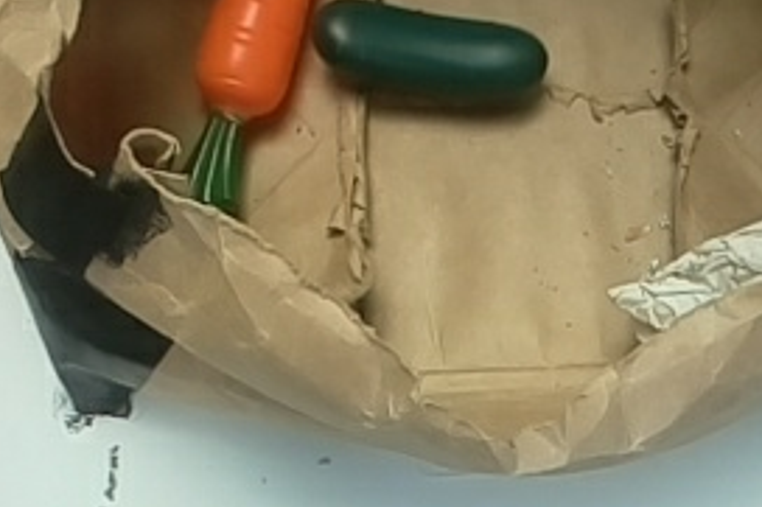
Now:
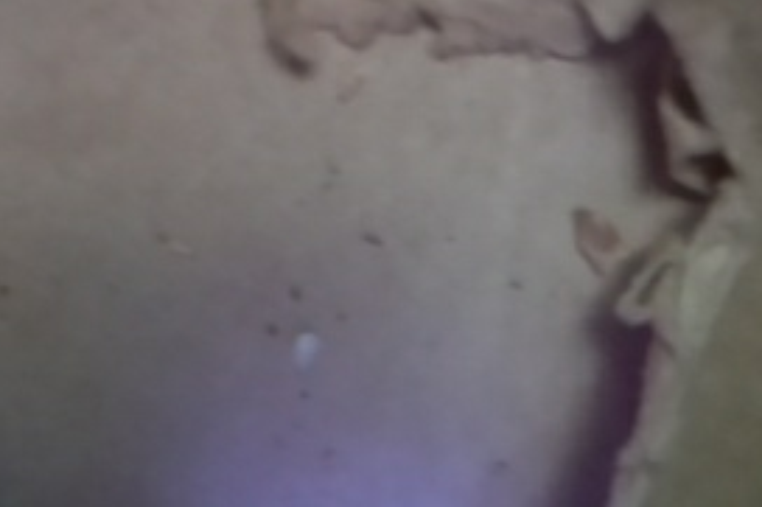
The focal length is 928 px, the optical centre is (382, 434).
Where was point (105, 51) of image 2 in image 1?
[564, 124]
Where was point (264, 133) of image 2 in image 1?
[595, 133]
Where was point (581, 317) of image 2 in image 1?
[667, 157]
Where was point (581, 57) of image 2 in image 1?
[655, 107]
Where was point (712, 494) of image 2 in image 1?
[708, 190]
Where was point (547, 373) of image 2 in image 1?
[662, 170]
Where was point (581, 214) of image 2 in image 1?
[662, 136]
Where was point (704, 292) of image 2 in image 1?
[691, 144]
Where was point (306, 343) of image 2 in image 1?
[609, 170]
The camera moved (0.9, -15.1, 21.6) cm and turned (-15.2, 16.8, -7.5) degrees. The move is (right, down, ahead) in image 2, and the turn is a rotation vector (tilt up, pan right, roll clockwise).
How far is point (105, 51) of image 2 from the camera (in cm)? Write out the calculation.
In image 1: (564, 124)
Lens distortion: small
With the camera's turn undone = (564, 124) rotated by (15.2, -16.8, 7.5) degrees = (355, -161)
Disparity in x = 355 - 105 = 250 px
Pixels from centre = 355 - 382 = -27 px
Depth = (focal length * move right - pixels from centre * move ahead) / disparity = (928 * 0.9 - (-27) * 21.6) / 250 = (835.2 - (-583.2)) / 250 = 1418.4 / 250 = 5.7 cm
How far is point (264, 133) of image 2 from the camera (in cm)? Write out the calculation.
In image 1: (595, 133)
Lens distortion: small
With the camera's turn undone = (595, 133) rotated by (15.2, -16.8, 7.5) degrees = (386, -141)
Disparity in y = -141 - 133 = -274 px
Pixels from centre = -141 - 434 = -575 px
Depth = (focal length * move down - pixels from centre * move ahead) / disparity = (928 * (-15.1) - (-575) * 21.6) / (-274) = (-14012.8 - (-12420)) / (-274) = -1592.8 / (-274) = 5.8 cm
